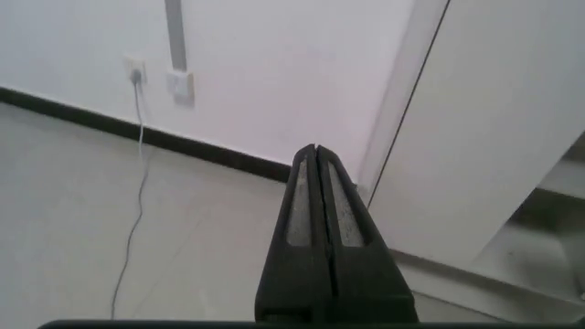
Looking through the camera, the cabinet near 494,128 is about 48.9 cm away.
The z-distance from the camera to the point at 571,180 is 50.9 cm.
Of the two, the point at 547,61 and the point at 174,253, the one nearest the camera is the point at 547,61.
The scene depth at the point at 400,24 is 67.9 cm.
The distance between the lens and the point at 489,246 is 73.5 cm.
